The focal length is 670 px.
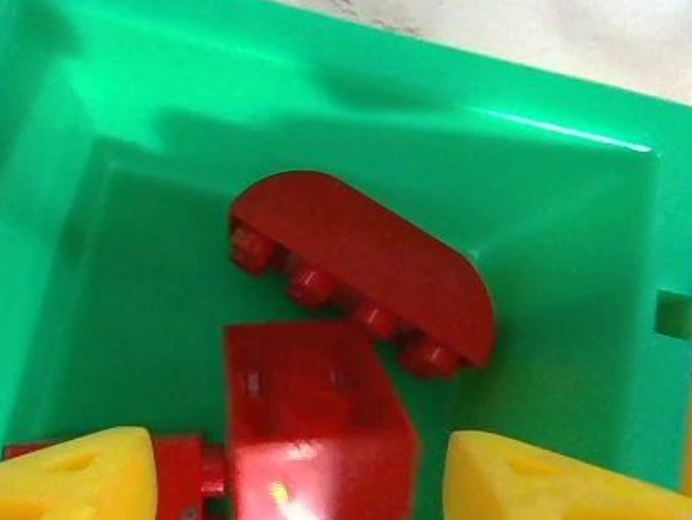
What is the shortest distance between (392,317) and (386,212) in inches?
0.90

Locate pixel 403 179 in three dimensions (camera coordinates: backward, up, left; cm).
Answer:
(-13.7, 1.6, -1.1)

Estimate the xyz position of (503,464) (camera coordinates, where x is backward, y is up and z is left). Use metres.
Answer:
(-0.081, -0.024, -0.019)

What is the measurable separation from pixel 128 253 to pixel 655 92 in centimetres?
15.9

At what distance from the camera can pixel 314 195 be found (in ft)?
0.471

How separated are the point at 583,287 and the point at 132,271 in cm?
10.6

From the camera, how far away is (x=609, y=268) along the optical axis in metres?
0.114

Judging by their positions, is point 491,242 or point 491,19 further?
point 491,19

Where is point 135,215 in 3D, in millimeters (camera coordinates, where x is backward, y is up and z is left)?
(-168, 11, 54)

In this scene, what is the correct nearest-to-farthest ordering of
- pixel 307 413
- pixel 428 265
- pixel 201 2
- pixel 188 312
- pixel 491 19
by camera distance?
pixel 201 2 < pixel 307 413 < pixel 428 265 < pixel 188 312 < pixel 491 19

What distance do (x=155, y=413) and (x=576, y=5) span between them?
0.168 m

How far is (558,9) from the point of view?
203mm

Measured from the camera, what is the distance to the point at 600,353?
114 mm

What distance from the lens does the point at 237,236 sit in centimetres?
14.5

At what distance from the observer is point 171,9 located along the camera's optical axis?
0.329 ft

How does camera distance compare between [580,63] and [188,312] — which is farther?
[580,63]

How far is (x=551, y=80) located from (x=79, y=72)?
0.265ft

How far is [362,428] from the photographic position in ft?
0.397

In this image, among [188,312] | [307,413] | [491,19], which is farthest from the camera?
[491,19]

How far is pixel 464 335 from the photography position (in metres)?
0.142

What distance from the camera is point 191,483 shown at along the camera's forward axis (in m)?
0.128

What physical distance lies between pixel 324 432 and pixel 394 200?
2.14 inches

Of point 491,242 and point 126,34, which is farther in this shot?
point 491,242
